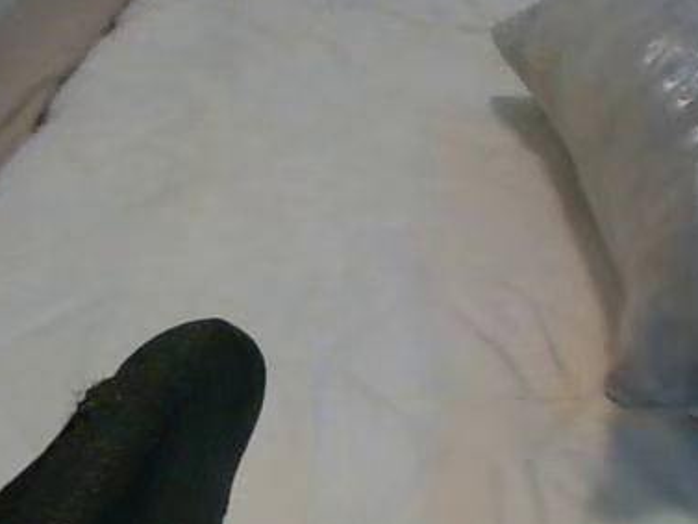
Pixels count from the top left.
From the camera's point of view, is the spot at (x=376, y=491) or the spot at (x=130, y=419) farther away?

It would be the spot at (x=376, y=491).

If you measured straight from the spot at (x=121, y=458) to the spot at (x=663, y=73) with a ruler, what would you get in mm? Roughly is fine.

Just about 323mm.

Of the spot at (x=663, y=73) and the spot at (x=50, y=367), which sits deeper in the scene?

Probably the spot at (x=50, y=367).

